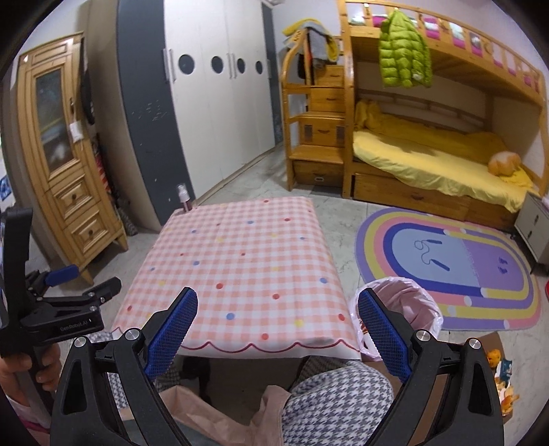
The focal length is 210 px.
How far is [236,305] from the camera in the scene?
1.174ft

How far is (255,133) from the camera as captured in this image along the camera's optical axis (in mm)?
2131

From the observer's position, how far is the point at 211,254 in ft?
1.576

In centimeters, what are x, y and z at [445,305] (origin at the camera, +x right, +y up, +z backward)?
(76.1, -32.7, -68.8)

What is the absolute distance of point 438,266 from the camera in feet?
2.858

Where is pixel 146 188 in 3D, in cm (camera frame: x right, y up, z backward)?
(-80.6, 27.3, -110.3)

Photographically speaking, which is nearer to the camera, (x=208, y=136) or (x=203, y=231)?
(x=203, y=231)

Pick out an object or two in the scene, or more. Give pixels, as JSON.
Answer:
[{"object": "floor", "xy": [523, 354]}]

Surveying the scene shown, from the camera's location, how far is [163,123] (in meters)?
1.078

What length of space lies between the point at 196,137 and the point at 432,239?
5.771 ft

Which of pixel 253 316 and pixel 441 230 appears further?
pixel 441 230

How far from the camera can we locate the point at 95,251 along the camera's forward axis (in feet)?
3.104

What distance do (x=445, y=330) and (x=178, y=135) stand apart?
1.850 metres

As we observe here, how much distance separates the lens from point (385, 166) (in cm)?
119.5

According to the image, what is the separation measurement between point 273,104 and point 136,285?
2.620m

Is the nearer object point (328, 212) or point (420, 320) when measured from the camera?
point (420, 320)

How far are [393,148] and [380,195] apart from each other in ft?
1.257

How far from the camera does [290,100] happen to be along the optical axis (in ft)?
8.058
